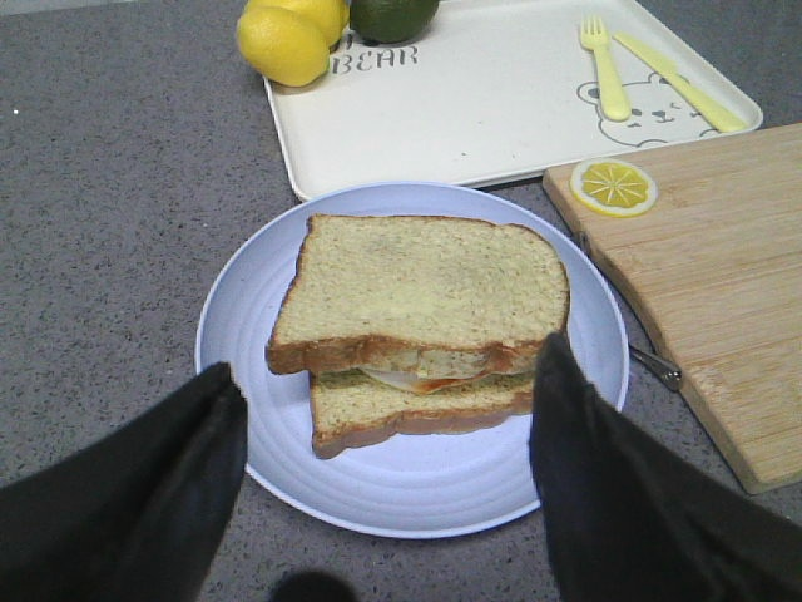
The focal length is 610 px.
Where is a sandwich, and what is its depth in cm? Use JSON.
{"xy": [416, 319], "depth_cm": 28.5}
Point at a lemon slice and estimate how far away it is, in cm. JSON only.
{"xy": [614, 187], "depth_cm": 41.6}
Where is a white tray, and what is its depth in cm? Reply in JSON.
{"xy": [480, 103], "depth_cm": 51.4}
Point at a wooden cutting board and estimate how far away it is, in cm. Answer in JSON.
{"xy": [706, 266], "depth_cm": 37.5}
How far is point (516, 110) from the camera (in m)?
0.507
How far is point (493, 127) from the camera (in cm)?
49.3
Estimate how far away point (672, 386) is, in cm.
33.2
